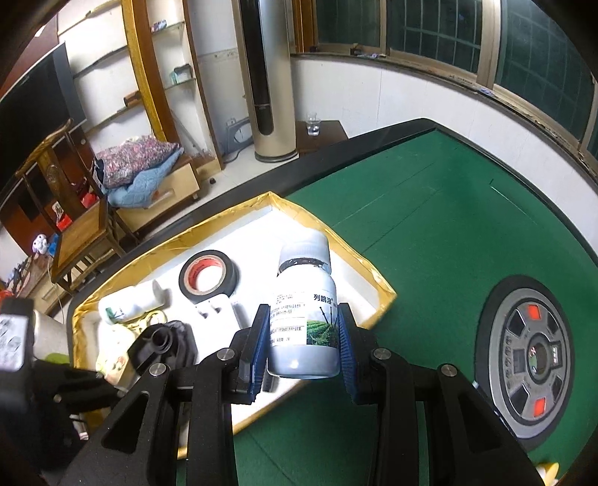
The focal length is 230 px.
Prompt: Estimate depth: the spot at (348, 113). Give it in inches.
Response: 53.5 in

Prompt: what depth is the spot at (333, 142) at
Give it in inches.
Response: 37.7 in

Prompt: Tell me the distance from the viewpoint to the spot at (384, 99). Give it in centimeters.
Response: 108.8 cm

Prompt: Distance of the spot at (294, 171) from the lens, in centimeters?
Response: 33.3 cm

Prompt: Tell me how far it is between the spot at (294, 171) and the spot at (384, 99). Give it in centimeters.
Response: 121.5 cm

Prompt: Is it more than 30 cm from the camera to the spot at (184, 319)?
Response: no

